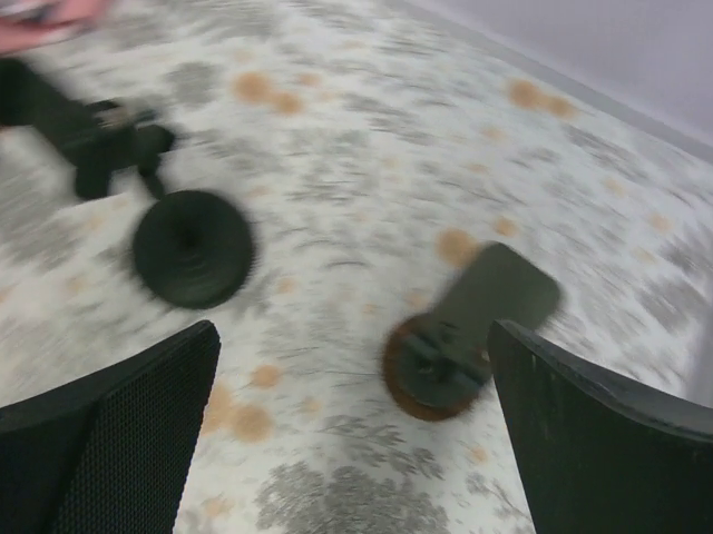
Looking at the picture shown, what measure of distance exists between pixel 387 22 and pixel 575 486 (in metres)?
0.547

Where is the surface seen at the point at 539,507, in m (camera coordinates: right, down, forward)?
(0.043, 0.056, 0.110)

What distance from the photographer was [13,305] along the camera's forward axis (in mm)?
402

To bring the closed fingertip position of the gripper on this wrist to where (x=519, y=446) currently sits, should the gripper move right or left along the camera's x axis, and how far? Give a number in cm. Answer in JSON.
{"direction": "right", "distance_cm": 4.3}

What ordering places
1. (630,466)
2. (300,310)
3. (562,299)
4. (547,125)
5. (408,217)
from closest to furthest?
(630,466) → (562,299) → (300,310) → (408,217) → (547,125)

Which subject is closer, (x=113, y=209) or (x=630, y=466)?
(x=630, y=466)

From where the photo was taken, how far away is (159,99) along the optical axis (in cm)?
47.9

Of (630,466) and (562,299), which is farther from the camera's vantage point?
(562,299)

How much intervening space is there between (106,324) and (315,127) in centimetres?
26.7

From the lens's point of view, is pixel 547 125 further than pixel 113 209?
Yes

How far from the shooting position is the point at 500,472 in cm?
39.6

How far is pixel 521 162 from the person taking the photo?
1.627 ft

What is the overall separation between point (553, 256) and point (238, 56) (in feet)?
1.246

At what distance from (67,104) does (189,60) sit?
0.318 meters

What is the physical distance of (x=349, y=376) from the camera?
16.14 inches

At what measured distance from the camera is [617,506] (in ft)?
0.253

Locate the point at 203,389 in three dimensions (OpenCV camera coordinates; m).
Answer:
(-0.043, 0.035, 0.136)

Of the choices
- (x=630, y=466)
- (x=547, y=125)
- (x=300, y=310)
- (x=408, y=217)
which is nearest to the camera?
(x=630, y=466)

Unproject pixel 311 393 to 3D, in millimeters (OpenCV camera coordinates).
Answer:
(-38, 106, 402)

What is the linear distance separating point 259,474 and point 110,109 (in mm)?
285

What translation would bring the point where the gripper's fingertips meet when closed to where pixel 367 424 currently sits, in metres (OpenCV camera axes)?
(0.009, 0.111, 0.249)

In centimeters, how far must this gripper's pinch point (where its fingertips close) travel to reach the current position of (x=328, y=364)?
27.1

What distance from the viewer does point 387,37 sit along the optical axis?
0.532m

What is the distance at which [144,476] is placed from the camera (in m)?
0.098

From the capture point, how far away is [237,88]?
492 millimetres

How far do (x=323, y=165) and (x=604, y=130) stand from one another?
0.308m

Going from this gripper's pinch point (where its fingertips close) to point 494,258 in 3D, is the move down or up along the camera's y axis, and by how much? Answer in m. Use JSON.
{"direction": "up", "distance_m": 0.025}
